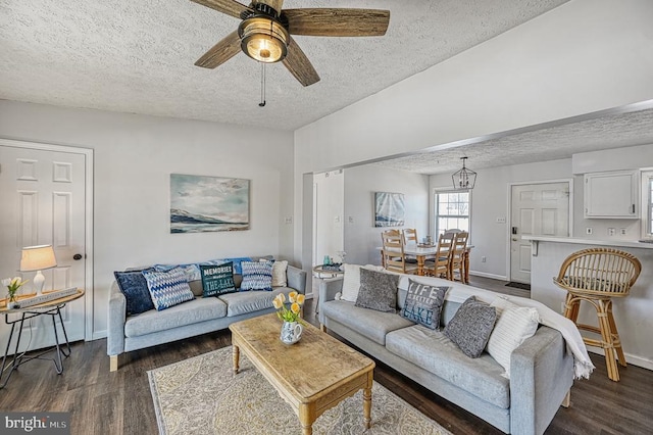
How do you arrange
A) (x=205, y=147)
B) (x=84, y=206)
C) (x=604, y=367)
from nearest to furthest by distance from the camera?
(x=604, y=367) < (x=84, y=206) < (x=205, y=147)

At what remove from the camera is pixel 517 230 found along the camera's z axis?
5871 millimetres

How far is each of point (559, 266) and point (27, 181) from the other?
5708 millimetres

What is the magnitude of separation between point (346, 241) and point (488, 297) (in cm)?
354

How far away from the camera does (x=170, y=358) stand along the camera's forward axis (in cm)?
278

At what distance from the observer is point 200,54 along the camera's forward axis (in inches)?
89.0

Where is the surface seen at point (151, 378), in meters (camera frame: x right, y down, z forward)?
(-1.50, 1.37, 2.43)

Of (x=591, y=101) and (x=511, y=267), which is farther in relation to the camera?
(x=511, y=267)

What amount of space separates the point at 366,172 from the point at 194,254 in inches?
148

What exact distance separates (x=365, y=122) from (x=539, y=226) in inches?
180

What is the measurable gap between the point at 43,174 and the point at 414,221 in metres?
6.59

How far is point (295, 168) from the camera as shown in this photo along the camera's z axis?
181 inches

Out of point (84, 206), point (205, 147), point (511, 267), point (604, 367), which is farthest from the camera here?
point (511, 267)

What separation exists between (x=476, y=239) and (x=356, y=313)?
192 inches

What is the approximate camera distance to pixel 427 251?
15.4 ft

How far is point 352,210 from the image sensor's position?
5.83 m

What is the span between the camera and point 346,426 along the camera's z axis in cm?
188

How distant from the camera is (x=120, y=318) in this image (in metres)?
2.60

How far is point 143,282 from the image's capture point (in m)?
2.97

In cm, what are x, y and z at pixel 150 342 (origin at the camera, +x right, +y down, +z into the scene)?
(-171, 121, 276)

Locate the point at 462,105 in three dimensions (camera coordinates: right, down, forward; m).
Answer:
(1.11, -0.91, 2.31)

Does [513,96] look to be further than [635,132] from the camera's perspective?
No

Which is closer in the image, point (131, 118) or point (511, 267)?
point (131, 118)
